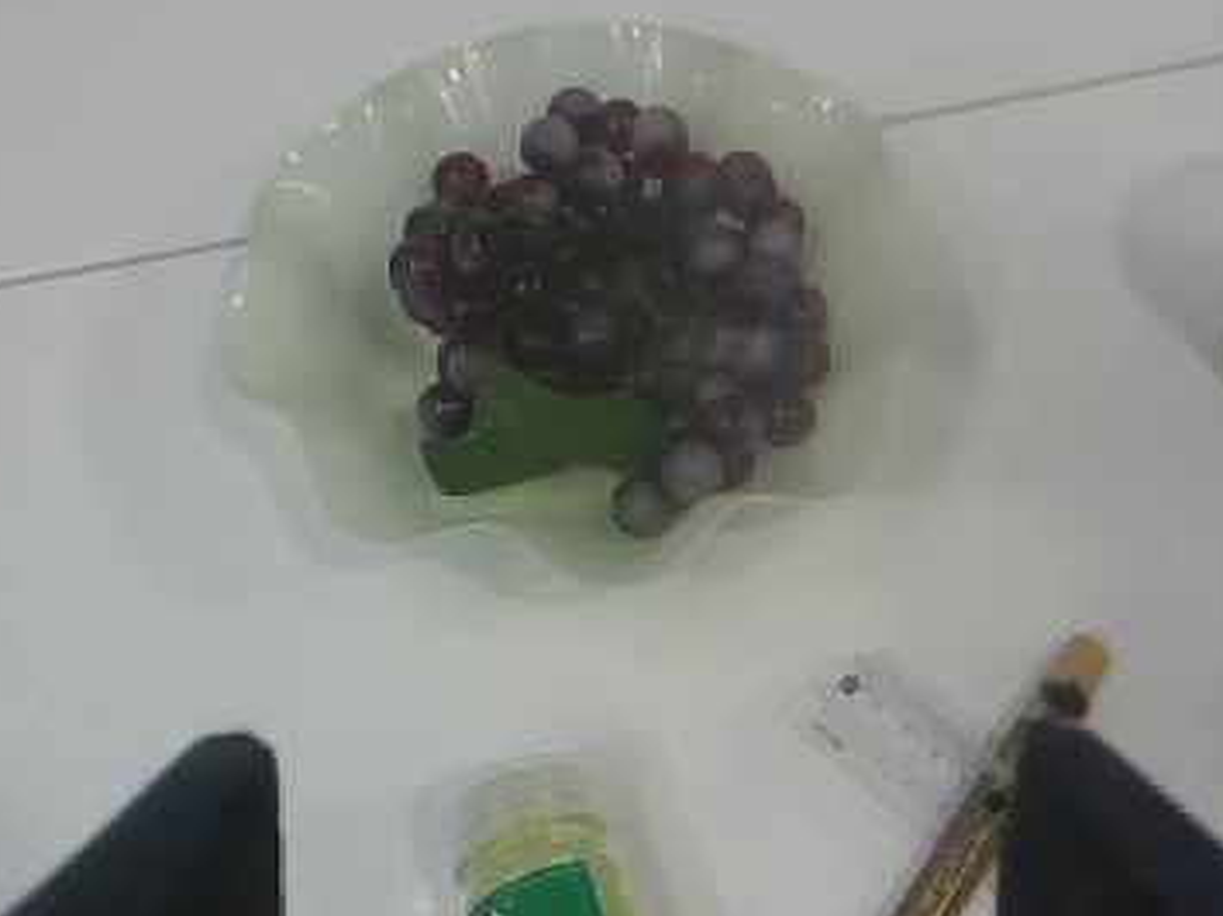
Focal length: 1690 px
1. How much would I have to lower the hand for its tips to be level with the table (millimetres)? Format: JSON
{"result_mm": 332}
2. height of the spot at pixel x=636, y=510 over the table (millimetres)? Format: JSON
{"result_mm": 24}
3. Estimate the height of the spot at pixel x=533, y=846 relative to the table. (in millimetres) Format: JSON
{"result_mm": 50}
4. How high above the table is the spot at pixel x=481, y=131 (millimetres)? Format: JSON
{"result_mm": 41}
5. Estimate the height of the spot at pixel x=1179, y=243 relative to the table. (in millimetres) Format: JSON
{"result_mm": 0}
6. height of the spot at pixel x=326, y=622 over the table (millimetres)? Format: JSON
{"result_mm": 0}
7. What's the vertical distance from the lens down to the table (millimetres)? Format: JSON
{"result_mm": 449}
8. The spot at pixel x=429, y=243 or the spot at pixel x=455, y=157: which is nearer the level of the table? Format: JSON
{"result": "spot at pixel x=455, y=157"}
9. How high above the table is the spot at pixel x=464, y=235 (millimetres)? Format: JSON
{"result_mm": 76}
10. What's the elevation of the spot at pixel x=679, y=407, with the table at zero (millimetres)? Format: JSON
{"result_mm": 36}
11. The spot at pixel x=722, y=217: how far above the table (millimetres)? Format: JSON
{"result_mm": 47}
